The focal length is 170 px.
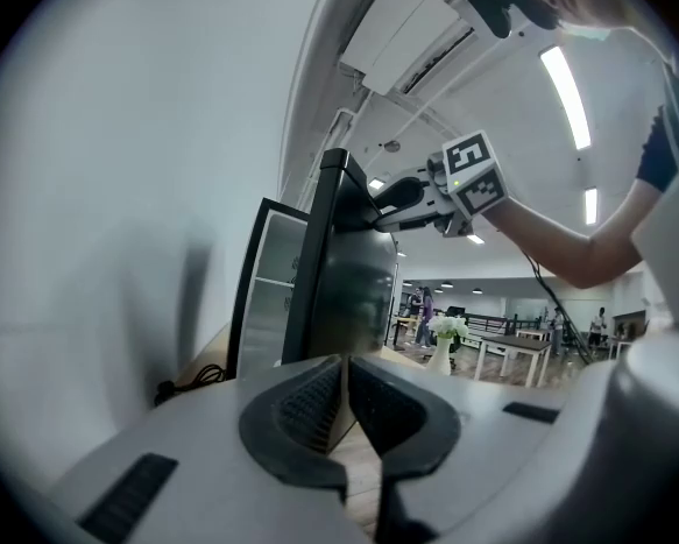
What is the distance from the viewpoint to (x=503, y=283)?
4468mm

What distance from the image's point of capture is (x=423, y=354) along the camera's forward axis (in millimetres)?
3626

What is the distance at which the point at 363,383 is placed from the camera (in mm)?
90

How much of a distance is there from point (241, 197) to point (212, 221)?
31.8cm

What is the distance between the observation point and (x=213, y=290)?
64.9cm

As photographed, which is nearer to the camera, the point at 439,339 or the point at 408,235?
the point at 439,339

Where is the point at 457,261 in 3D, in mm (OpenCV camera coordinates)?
(3632, -319, 4831)

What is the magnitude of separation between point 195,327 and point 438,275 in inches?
226.18

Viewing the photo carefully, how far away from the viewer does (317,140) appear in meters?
2.753

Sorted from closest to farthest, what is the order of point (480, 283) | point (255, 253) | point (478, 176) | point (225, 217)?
1. point (478, 176)
2. point (255, 253)
3. point (225, 217)
4. point (480, 283)

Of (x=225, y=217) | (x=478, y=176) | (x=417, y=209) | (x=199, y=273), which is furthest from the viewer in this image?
(x=225, y=217)

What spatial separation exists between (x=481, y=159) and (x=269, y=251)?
0.550m

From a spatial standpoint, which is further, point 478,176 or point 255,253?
point 255,253

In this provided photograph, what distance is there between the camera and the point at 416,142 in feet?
8.048

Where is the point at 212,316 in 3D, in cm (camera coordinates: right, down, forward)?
(-55.2, 19.3, 66.6)

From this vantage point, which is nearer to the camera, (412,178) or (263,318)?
(412,178)

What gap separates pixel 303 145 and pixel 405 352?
192.30 inches

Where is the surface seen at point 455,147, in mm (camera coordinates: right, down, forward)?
(147, -158, 170)

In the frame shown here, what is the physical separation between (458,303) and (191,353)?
665.4 centimetres

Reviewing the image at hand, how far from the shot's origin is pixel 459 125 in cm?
172.0

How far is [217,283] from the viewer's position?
0.679m

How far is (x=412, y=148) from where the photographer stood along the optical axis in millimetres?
2612

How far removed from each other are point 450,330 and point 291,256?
657 millimetres
